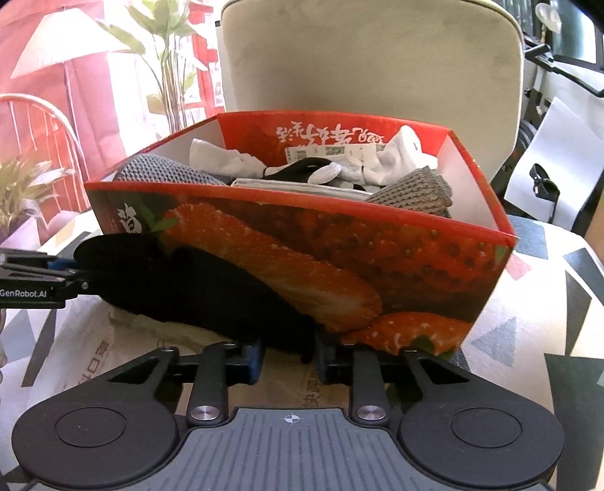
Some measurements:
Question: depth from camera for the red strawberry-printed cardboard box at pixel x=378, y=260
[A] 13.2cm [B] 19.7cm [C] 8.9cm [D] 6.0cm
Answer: A

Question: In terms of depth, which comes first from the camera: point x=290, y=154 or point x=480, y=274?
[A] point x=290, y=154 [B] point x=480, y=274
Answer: B

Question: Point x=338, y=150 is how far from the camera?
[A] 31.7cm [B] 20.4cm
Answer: A

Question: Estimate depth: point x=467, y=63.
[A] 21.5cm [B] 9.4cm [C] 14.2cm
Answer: A

